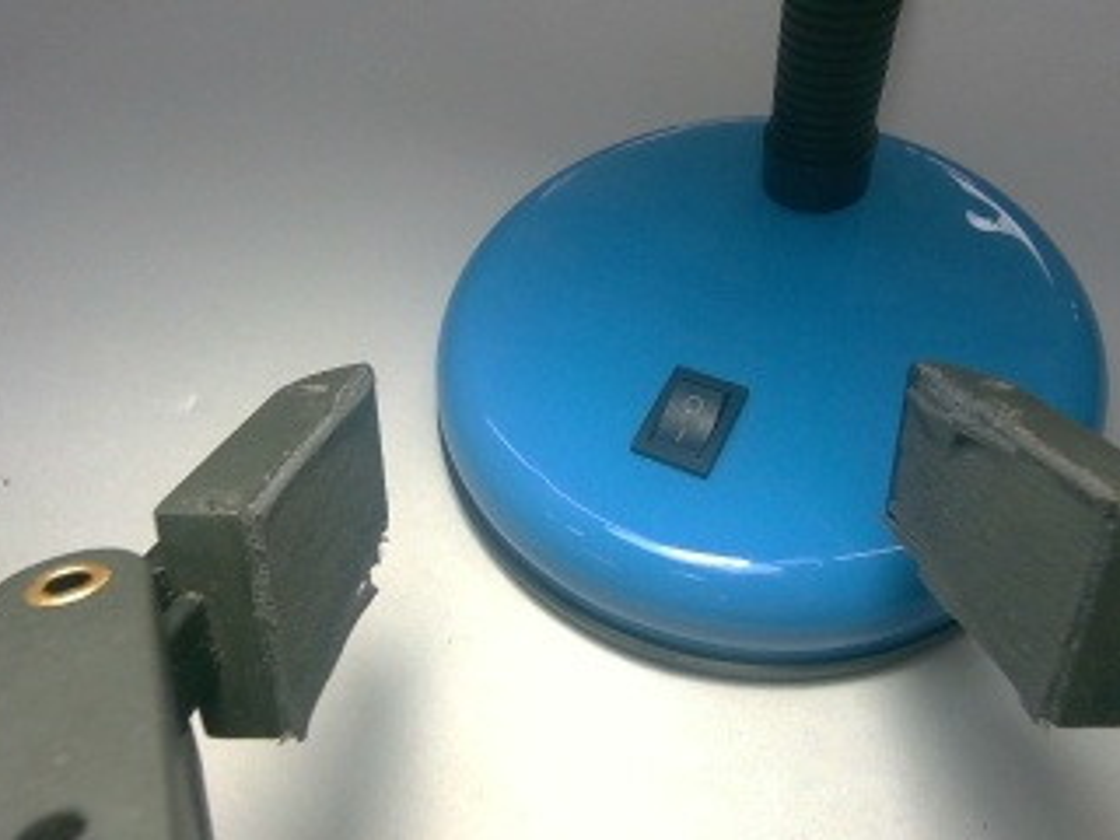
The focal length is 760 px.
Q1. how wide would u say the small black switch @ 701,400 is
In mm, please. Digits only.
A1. 14

